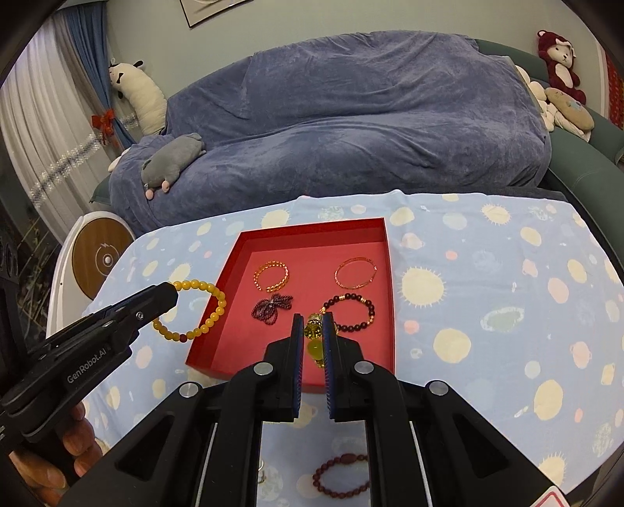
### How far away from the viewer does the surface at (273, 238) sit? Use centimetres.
40.3 cm.

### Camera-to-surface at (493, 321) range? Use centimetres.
23.6 cm.

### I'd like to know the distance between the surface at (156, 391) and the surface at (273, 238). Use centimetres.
32.3 cm.

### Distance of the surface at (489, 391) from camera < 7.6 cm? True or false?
False.

